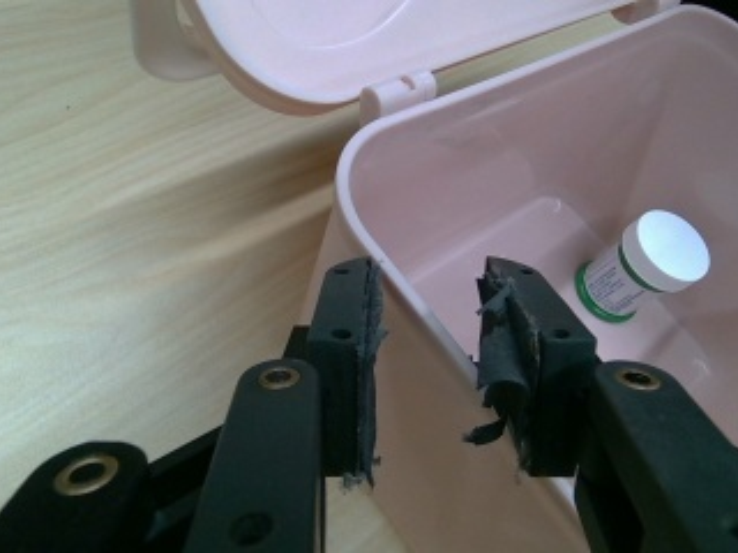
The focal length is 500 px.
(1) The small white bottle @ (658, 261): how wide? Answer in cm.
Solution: 3 cm.
